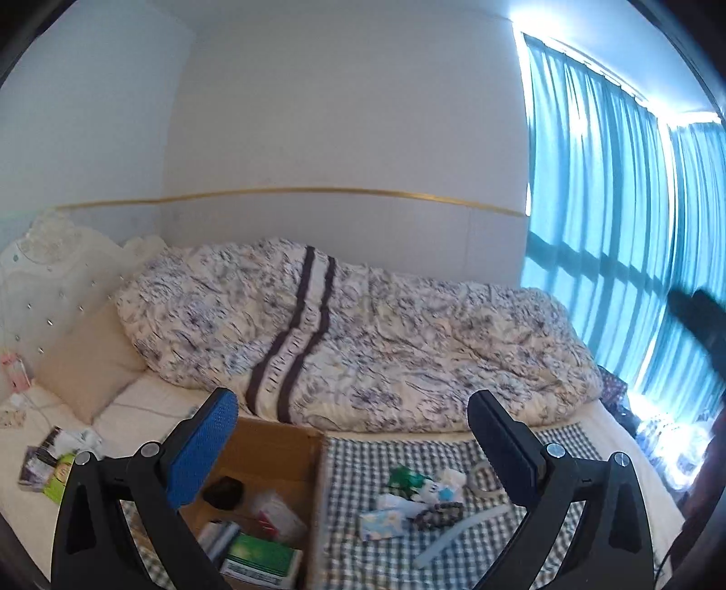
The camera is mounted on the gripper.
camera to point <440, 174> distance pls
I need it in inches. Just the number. 45.2
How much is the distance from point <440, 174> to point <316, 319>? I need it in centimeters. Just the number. 88.8
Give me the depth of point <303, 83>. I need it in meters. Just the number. 1.074
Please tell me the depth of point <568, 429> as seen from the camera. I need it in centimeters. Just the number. 52.2
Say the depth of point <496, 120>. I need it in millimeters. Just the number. 1017
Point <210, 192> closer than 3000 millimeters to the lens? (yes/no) Yes.
